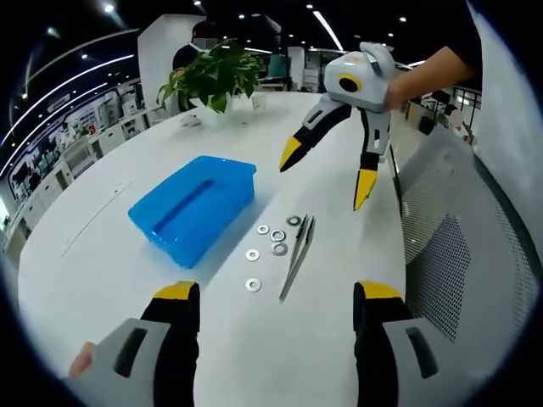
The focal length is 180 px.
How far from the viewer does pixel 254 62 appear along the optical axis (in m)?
0.51

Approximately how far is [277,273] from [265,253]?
0.097 feet

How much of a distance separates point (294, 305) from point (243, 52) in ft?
2.37

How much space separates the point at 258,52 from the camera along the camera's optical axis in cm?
408.2

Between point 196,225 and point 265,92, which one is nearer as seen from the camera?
point 196,225

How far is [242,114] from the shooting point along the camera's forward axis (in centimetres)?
74.4

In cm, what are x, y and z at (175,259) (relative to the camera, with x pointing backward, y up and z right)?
(-16.4, -5.9, -10.7)

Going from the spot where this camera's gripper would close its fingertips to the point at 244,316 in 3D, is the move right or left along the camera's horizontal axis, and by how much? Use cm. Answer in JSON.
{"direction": "left", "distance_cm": 3.3}

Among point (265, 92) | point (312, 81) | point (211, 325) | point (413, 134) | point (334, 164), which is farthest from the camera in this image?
point (312, 81)

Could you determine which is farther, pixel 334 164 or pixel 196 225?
pixel 334 164

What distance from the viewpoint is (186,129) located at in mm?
643

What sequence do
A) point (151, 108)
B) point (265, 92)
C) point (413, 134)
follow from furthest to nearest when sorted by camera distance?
point (413, 134) → point (151, 108) → point (265, 92)

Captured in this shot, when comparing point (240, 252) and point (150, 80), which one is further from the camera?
point (150, 80)

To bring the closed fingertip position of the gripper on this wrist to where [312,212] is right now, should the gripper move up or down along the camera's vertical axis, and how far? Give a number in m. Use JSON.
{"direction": "up", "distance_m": 0.047}

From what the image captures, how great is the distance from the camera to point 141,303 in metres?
0.14

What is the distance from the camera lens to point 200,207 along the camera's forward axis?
26.6 cm

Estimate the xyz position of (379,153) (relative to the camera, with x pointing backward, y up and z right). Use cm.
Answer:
(-17.3, 5.9, 12.0)

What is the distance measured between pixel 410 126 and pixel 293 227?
16.267 feet

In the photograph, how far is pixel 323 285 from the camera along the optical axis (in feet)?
0.56

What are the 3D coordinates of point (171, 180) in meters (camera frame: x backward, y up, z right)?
(-0.248, 0.038, -0.163)

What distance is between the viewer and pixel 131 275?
0.551 feet

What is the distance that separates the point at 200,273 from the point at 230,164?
16.9 cm

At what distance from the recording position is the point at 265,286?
0.568ft

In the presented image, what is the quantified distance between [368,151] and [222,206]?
0.610 ft

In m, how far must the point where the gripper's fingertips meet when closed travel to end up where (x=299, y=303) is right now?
0.06

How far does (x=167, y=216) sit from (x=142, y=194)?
13.2 centimetres

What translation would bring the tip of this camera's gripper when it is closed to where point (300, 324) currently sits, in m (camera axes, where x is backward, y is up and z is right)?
(-0.025, -0.054, 0.021)
